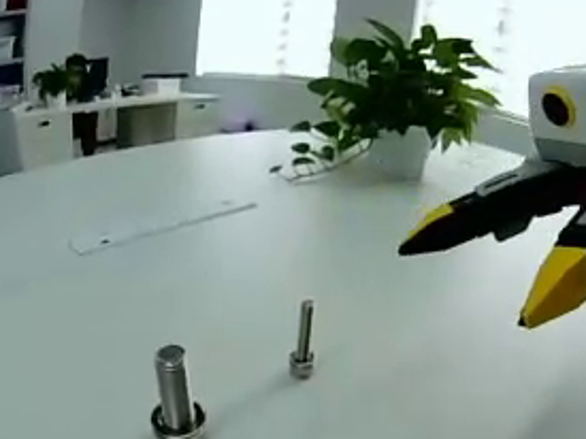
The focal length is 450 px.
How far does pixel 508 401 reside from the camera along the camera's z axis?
30.3 cm

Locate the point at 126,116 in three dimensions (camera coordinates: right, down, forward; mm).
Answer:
(-1321, -883, 3424)

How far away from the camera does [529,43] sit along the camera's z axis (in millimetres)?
2408

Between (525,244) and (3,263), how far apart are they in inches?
30.42

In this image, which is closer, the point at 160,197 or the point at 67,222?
the point at 67,222

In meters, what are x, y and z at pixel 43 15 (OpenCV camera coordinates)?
(-2.730, -2.444, 4.152)

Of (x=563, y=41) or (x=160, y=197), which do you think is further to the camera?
(x=563, y=41)

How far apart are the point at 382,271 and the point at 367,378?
20.6 cm

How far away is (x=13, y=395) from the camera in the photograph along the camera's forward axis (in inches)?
10.56

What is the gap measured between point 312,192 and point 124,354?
0.542m

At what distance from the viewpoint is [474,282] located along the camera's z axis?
0.512 m

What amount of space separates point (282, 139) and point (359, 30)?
2213 millimetres

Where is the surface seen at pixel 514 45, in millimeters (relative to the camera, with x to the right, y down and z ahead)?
(1346, -1176, 2478)

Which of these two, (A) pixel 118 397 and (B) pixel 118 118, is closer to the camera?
(A) pixel 118 397

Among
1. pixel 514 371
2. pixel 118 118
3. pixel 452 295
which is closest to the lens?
pixel 514 371

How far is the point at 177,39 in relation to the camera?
449.5 cm

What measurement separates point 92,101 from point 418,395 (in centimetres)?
353.3

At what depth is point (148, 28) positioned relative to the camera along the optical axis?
4.801 m

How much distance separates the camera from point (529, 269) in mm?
581

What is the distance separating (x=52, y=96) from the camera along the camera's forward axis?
9.659 feet

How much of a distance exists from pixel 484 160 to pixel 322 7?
8.217 feet

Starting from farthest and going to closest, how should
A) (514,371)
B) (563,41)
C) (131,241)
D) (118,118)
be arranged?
(118,118), (563,41), (131,241), (514,371)

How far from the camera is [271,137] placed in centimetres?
140.9
